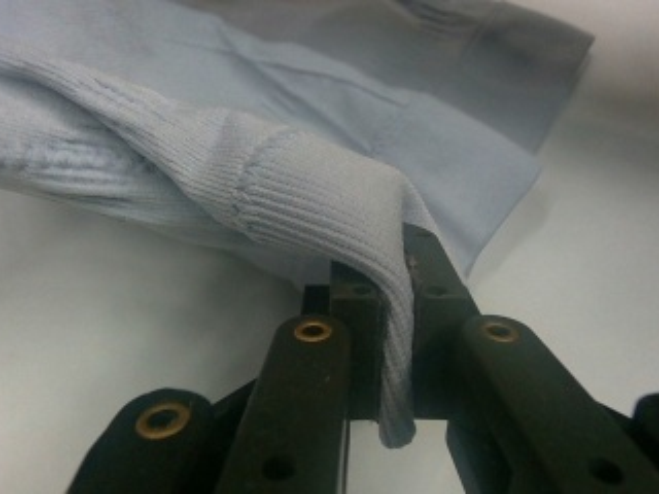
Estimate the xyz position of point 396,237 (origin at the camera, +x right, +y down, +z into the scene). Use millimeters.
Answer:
(14, -2, 93)

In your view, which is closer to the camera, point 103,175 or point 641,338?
point 103,175

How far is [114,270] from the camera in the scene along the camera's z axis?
0.595 ft

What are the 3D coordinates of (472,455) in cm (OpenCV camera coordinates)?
(2.3, 3.3, 7.0)

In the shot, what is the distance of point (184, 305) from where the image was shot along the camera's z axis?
0.175m

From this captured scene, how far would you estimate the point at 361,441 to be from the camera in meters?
0.152

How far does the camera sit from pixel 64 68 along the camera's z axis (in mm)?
100

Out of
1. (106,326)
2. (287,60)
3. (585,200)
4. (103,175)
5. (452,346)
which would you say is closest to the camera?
(452,346)

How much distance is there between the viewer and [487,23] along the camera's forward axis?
25.1cm

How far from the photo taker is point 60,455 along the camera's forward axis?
149 millimetres

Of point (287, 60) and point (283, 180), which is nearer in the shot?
point (283, 180)

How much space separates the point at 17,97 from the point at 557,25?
0.886 ft

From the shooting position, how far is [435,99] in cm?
21.5

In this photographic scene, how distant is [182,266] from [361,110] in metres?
0.108

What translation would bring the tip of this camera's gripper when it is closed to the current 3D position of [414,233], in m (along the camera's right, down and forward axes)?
(0.010, -0.011, 0.001)

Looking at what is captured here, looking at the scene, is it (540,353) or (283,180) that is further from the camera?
(283,180)

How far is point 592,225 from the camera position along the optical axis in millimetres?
196

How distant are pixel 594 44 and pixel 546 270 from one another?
159mm

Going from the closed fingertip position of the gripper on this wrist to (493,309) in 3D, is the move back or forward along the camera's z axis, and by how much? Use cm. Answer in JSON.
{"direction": "forward", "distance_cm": 6.3}

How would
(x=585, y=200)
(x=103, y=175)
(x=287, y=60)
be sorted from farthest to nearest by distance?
(x=287, y=60) > (x=585, y=200) > (x=103, y=175)

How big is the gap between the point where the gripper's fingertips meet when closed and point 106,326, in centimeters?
11.4

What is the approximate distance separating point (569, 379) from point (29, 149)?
11.4cm

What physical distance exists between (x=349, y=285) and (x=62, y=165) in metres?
0.071

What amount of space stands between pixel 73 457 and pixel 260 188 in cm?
12.4

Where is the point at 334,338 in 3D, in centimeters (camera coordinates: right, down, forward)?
(0.1, 1.5, 7.2)

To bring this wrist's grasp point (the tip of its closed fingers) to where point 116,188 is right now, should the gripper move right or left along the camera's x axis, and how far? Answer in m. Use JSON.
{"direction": "left", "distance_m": 0.064}

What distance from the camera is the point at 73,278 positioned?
7.04 inches
